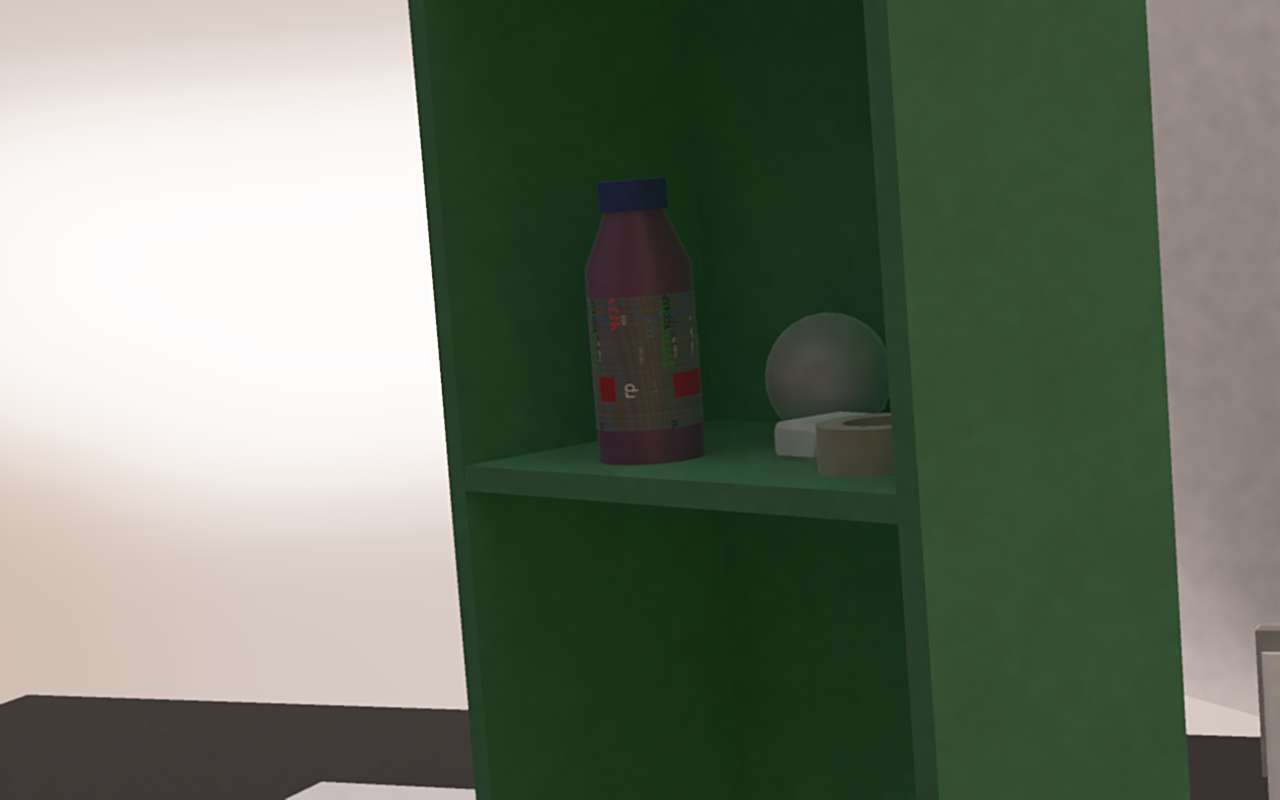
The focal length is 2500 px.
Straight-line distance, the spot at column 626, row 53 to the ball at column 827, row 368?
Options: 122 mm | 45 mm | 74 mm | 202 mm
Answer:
202 mm
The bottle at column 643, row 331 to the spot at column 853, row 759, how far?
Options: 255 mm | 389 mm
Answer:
255 mm
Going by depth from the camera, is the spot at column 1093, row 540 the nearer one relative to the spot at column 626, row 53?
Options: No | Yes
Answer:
Yes
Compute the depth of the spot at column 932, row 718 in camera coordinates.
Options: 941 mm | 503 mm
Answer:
941 mm
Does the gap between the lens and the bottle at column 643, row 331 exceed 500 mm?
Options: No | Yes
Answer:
Yes
